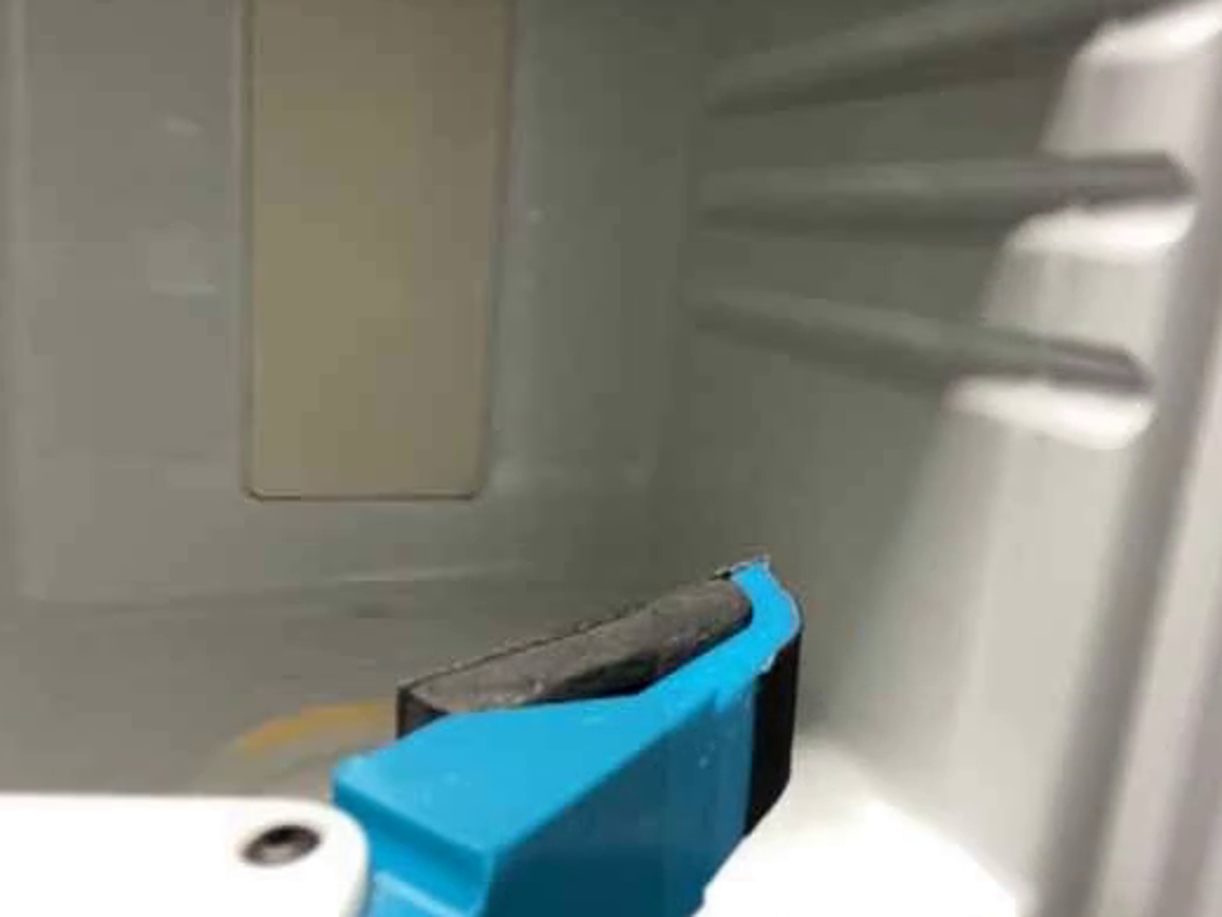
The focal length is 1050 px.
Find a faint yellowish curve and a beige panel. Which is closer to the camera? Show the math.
Faint yellowish curve: at (306, 727), depth ≈ 31.7 cm
Beige panel: at (370, 212), depth ≈ 46.1 cm
Comparison: 31.7 < 46.1
Answer: faint yellowish curve
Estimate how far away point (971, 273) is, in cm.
30.9
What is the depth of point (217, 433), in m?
0.460
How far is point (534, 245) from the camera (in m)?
0.489
